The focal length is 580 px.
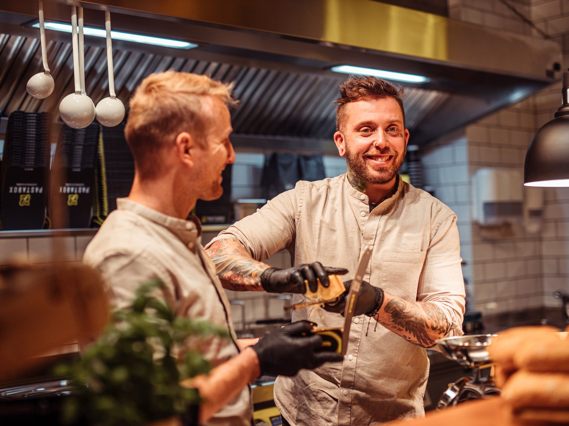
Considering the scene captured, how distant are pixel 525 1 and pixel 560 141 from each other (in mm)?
2996

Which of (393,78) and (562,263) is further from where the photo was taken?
(562,263)

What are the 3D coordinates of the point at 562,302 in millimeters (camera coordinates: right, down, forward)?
(2002, 644, 4241)

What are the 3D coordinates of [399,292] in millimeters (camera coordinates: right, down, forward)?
(366, 252, 1856)

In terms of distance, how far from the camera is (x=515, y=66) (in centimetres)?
316

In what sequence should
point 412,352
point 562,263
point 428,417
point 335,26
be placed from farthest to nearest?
point 562,263
point 335,26
point 412,352
point 428,417

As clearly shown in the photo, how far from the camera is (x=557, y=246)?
14.6 feet

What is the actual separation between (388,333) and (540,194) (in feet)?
9.92

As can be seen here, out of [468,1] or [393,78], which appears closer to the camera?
[393,78]

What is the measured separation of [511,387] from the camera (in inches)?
37.6

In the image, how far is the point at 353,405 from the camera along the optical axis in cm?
176

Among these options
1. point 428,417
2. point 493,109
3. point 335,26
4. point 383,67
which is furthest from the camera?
point 493,109

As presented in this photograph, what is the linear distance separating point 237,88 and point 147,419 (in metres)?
2.59

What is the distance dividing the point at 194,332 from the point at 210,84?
1.90 feet

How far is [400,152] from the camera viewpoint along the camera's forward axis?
75.9 inches

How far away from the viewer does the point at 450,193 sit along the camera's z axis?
426 cm

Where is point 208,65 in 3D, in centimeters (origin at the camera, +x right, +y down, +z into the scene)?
(-39, -75, 299)

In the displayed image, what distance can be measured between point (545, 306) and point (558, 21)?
2148mm

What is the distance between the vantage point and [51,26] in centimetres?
209

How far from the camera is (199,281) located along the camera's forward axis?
1140mm

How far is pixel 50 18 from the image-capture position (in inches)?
79.3

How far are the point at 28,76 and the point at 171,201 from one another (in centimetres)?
175

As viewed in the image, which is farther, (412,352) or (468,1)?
(468,1)
